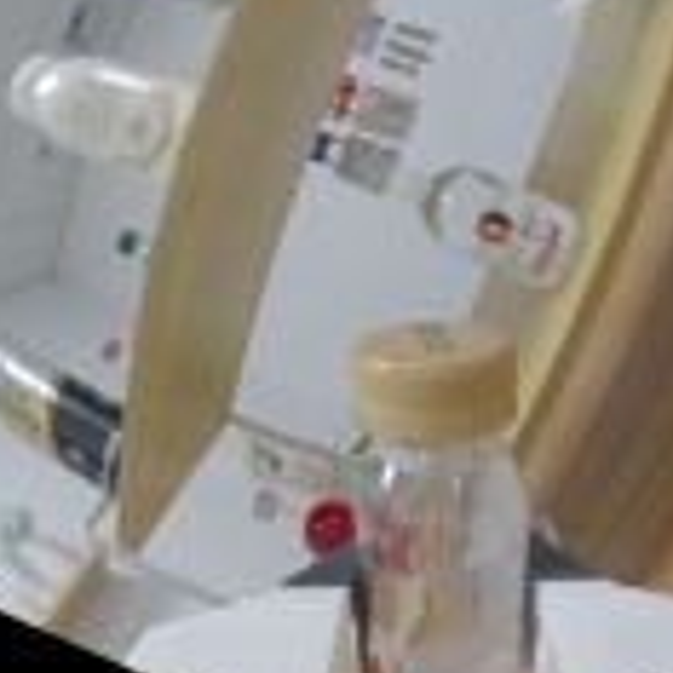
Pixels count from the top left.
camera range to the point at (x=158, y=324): 0.21 m.
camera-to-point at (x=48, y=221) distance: 2.11 m.
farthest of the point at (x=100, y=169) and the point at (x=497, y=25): The point at (x=100, y=169).
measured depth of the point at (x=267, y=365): 2.26 m.
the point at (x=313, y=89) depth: 0.29 m.
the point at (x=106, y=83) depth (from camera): 0.20 m.
